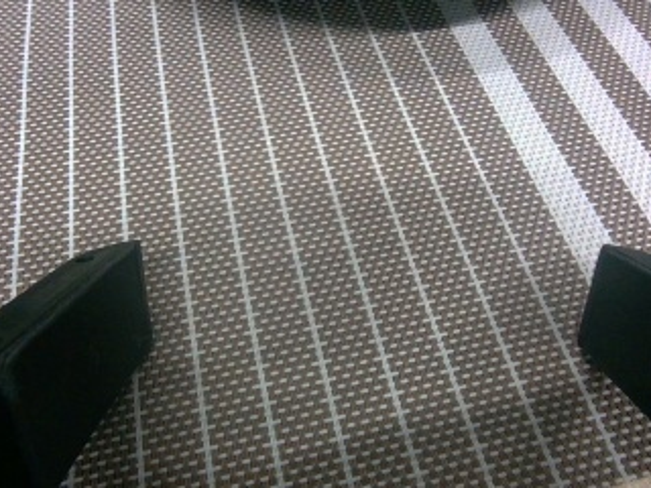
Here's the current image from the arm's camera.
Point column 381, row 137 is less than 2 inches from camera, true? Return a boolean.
False
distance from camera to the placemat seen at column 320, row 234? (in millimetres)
105 millimetres
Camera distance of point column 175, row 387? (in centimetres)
9.0 centimetres
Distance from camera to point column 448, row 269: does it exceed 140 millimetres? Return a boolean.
False
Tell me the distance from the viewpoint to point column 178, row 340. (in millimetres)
94 millimetres
